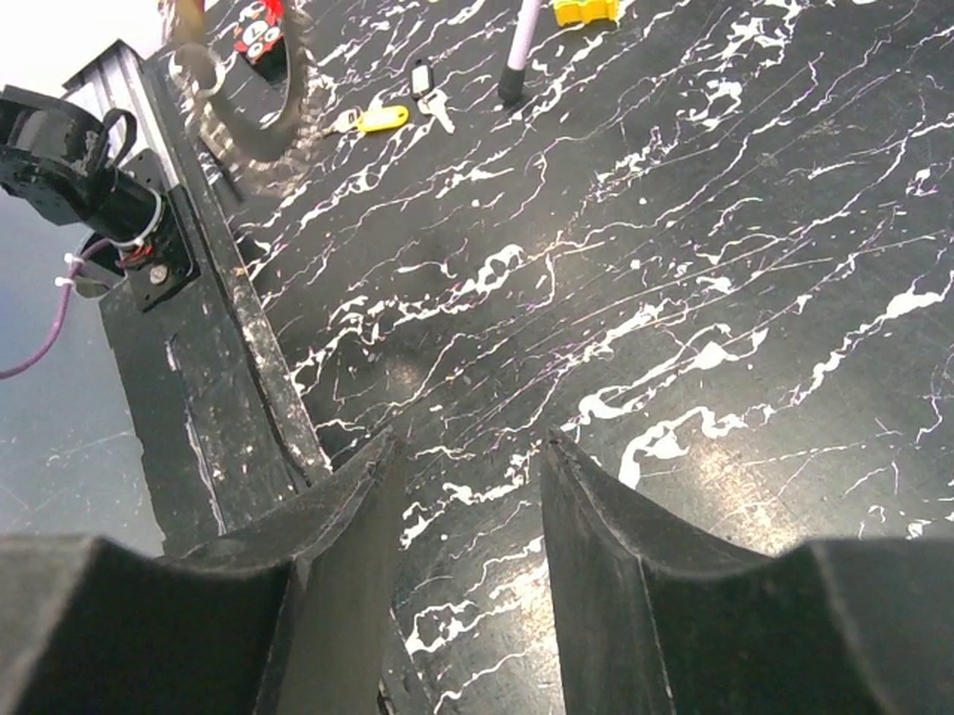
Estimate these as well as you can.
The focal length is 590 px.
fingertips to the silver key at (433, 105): 16.9 in
